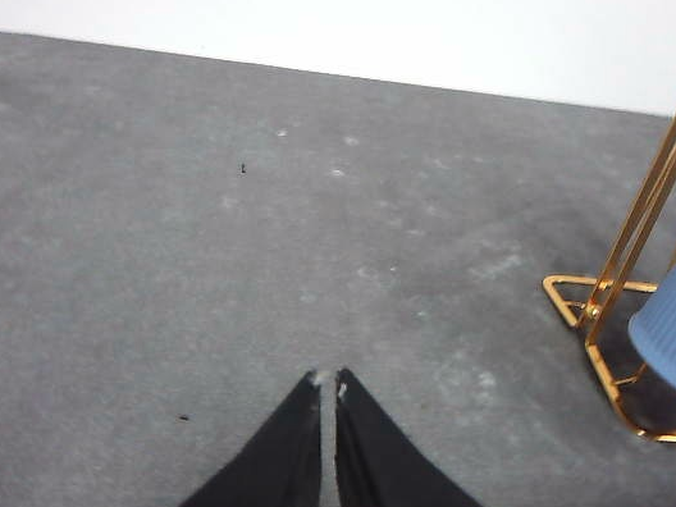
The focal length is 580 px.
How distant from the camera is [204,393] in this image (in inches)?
10.57

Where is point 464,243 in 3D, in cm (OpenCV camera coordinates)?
(9.0, -0.7, 41.7)

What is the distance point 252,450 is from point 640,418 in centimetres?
27.3

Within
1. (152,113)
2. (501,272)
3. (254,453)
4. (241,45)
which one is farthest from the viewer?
(241,45)

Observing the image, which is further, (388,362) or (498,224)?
(498,224)

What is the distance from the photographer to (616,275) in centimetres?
32.2

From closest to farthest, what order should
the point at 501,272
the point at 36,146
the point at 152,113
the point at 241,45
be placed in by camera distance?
the point at 501,272 → the point at 36,146 → the point at 152,113 → the point at 241,45

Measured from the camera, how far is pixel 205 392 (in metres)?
0.27

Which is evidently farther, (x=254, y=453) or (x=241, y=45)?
(x=241, y=45)

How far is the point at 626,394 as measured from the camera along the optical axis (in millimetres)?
312

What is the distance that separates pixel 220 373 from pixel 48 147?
267 millimetres

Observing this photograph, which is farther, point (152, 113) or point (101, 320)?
point (152, 113)

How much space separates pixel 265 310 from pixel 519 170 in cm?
32.0

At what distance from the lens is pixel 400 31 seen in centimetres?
67.7

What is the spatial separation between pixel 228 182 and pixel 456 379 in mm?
231

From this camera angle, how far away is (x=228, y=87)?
1.997 feet

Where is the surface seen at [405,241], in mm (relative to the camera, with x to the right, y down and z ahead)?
(47, -9, 408)

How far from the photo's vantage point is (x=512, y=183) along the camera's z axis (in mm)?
514

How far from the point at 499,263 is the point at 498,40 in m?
0.39

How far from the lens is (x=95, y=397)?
0.846ft

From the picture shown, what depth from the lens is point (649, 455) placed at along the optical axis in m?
0.28

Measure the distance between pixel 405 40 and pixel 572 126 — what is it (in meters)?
0.22

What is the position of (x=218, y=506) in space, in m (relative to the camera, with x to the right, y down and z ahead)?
(-0.015, 0.033, 0.075)
